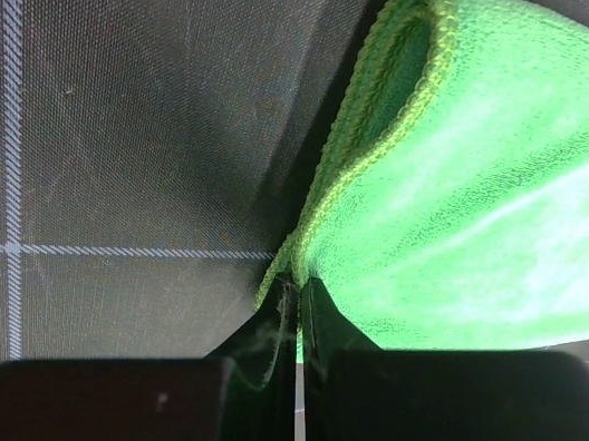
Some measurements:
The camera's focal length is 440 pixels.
Input: depth from camera for the spot at pixel <256, 350>
Output: Approx. 8.5 centimeters
Input: i need the depth for the spot at pixel <363, 361>
Output: Approx. 3.5 centimeters
Input: How much distance separates the camera from the spot at pixel <264, 76>?
Output: Approx. 11.3 centimeters
Input: Checking: how far is the spot at pixel <256, 350> from the spot at pixel <379, 22>?
Output: Approx. 8.4 centimeters
Input: Hey, which is nearer the camera, the spot at pixel <379, 22> or the spot at pixel <292, 264>?
Output: The spot at pixel <379, 22>
Input: From where this photo was taken, how far away is the spot at pixel <7, 150>?
Output: Approx. 10.3 centimeters
Input: Distance of the spot at pixel <484, 61> from the lens?
Output: Approx. 11.3 centimeters
Input: What's the 3D distance the spot at pixel <292, 264> to the spot at pixel <363, 361>?
Output: Approx. 10.5 centimeters
